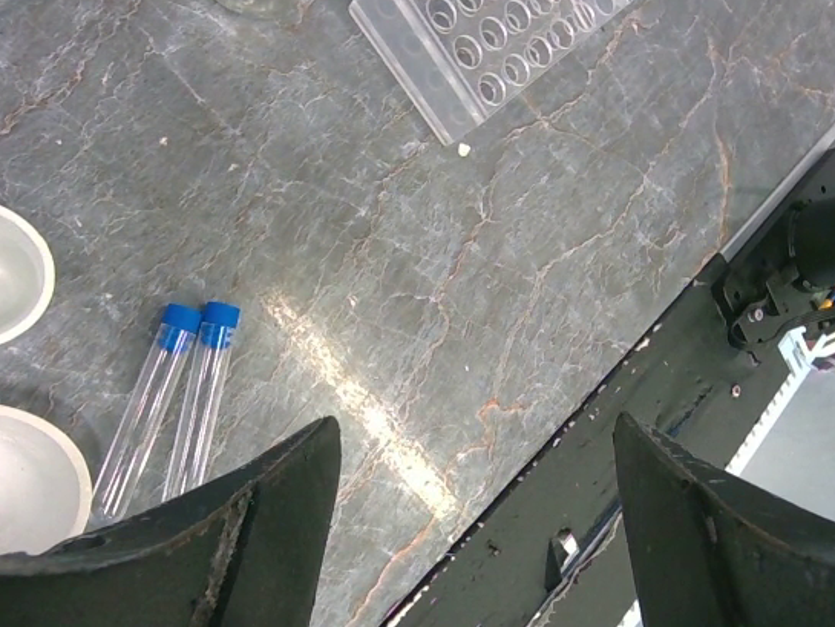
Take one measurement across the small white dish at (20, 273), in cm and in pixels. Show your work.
Real size ≈ 3.5 cm
Edge pixels: (19, 218), (19, 334)
Apparent size = 334 - 218 = 116 px
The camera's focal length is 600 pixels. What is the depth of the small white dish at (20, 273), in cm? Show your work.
Depth = focal length · real size / apparent size = 600 · 3.5 / 116 = 18.1 cm
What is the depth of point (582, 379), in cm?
34.2
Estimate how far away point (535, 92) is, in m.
0.33
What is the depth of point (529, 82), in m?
0.29
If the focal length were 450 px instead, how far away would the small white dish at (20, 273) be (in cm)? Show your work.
Depth = focal length · real size / apparent size = 450 · 3.5 / 116 = 13.6 cm
